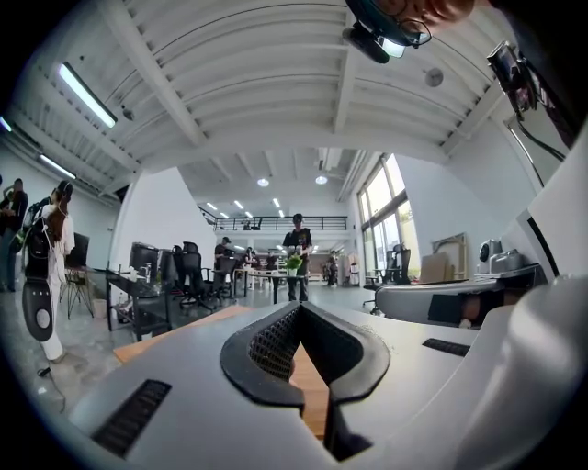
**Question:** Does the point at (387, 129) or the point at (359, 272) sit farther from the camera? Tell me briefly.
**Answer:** The point at (359, 272) is the more distant one.

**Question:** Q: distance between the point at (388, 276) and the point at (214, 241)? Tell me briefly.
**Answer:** I get 6.01 meters.

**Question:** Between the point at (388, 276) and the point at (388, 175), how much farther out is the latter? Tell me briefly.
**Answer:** It's 1.41 meters deeper.

